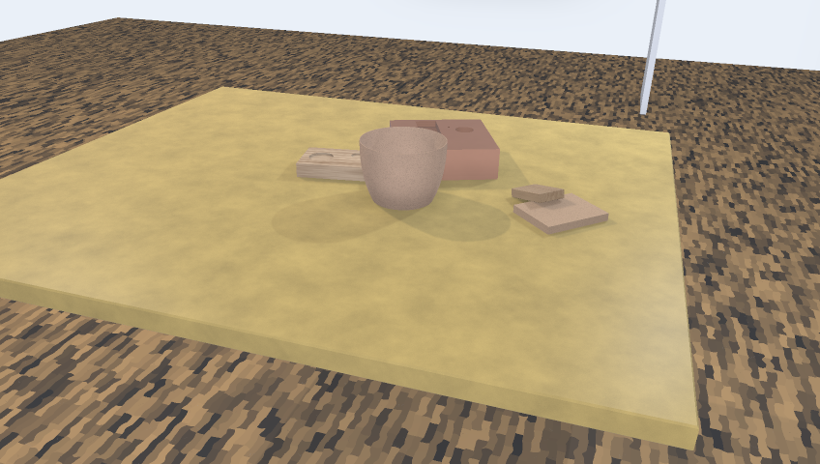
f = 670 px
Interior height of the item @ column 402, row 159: 96 millimeters
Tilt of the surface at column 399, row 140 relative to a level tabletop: 86 degrees
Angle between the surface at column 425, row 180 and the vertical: 9 degrees
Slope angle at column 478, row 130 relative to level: 1 degree
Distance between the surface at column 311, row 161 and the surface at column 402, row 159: 234 millimeters
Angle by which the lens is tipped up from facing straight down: 64 degrees
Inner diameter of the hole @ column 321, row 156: 43 millimeters
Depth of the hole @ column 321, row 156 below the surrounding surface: 4 millimeters
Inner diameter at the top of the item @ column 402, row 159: 134 millimeters
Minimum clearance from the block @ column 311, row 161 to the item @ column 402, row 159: 26 millimeters
